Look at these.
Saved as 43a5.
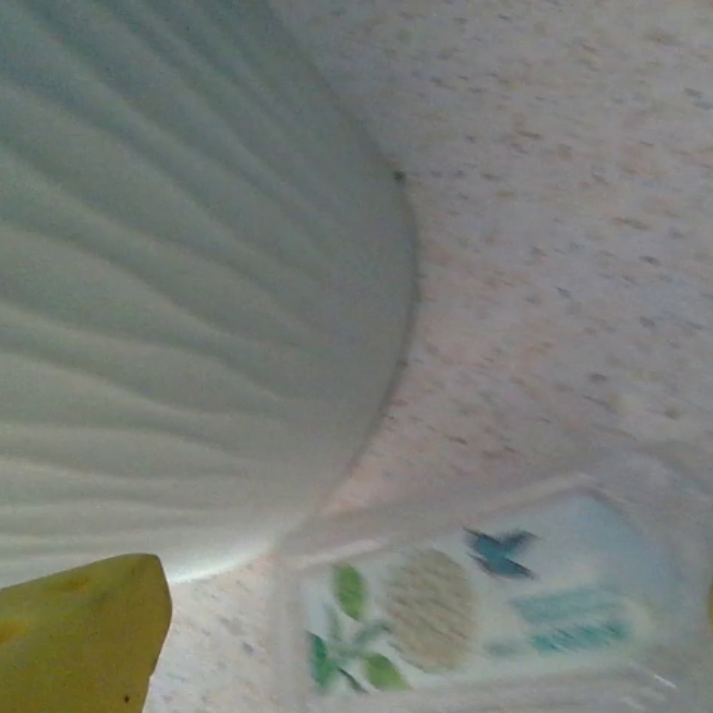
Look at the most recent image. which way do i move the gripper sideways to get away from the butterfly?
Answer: left
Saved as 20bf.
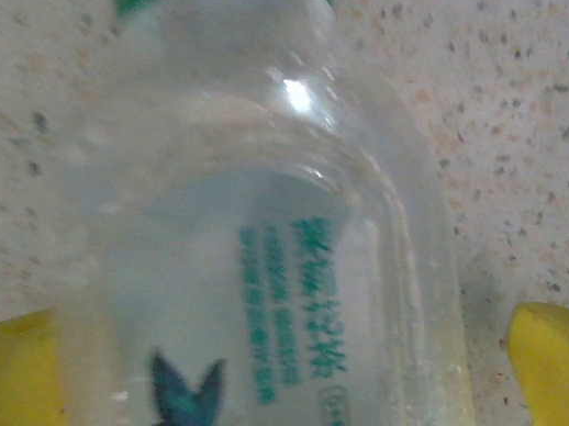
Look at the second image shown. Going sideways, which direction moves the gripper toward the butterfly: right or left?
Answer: left
